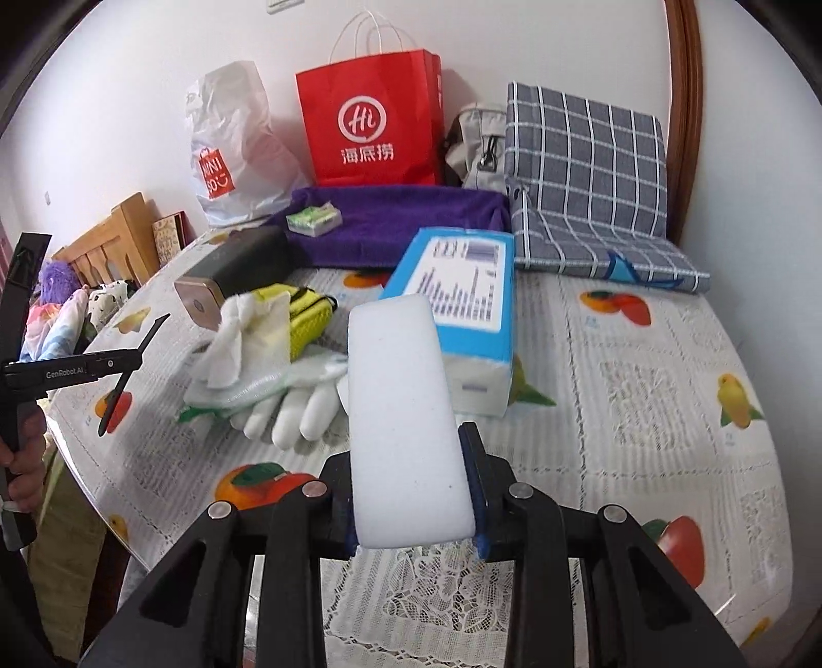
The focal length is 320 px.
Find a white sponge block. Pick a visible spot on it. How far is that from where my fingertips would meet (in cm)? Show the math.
Where the fingertips would meet: pixel (420, 436), depth ≈ 12.9 cm
White sponge block: pixel (412, 497), depth ≈ 7.3 cm
Forward = object depth - fingertip depth = 7.3 - 12.9 = -5.6 cm
Right of the fingertips ≈ -0.2 cm
Down from the fingertips ≈ 0.0 cm
Straight-line distance = √(forward² + right² + down²) = √((-5.6)² + (-0.2)² + 0.0²) = 5.6 cm
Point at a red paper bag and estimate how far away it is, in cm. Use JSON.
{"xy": [372, 112], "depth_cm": 40.5}
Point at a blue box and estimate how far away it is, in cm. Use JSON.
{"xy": [463, 270], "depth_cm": 22.0}
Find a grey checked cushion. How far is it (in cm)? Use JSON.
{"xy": [583, 163], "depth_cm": 34.7}
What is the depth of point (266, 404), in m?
0.196
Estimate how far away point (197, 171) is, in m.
0.447
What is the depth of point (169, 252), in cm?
74.8
